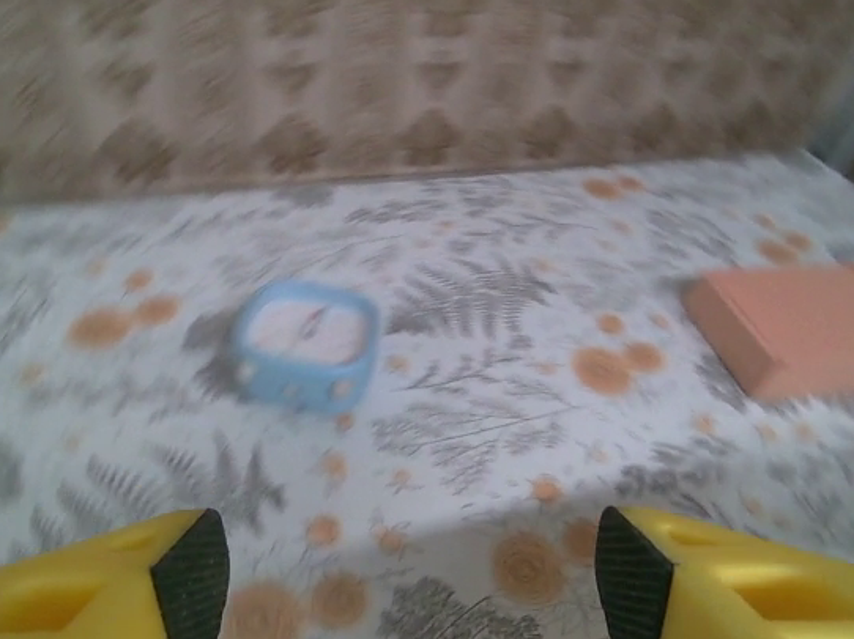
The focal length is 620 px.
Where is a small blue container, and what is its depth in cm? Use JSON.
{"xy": [279, 370], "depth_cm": 36.6}
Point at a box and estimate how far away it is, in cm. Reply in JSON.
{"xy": [794, 331], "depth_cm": 45.4}
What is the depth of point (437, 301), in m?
0.496
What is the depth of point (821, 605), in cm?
6.5
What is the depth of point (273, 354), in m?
0.370
